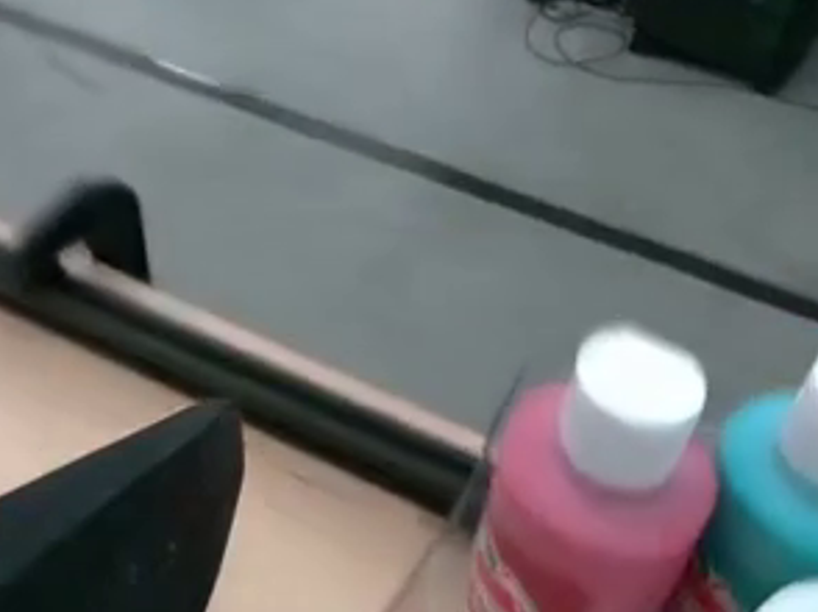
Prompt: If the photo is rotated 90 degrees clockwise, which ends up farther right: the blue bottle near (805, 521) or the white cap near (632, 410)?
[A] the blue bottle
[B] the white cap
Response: B

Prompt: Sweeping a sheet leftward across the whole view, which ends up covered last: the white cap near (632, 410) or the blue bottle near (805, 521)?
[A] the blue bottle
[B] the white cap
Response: B

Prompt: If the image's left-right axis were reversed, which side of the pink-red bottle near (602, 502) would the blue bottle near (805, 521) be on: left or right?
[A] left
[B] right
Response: A

